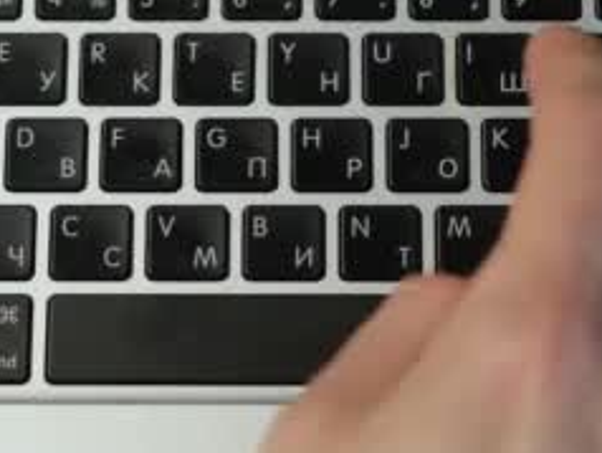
- What is the Euclidean distance between the laptop keyboard seen at (269, 115) and the spacebar key seen at (198, 337)? Say it as you would aloud.
- Five centimetres
- From where this photo was taken, how far away is the laptop keyboard? Say it as you would aloud.
- Forty-four centimetres
